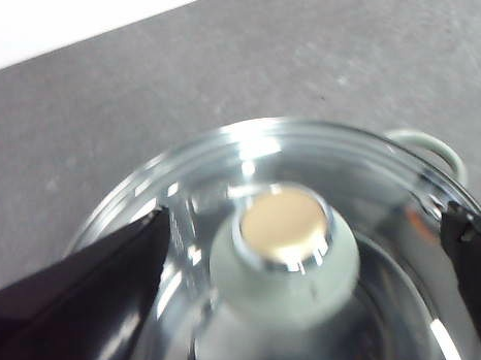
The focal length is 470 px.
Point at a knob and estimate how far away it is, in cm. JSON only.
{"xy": [285, 253], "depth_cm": 19.9}
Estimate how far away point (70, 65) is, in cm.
60.3
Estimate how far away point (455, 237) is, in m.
0.125
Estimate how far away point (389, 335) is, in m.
0.323
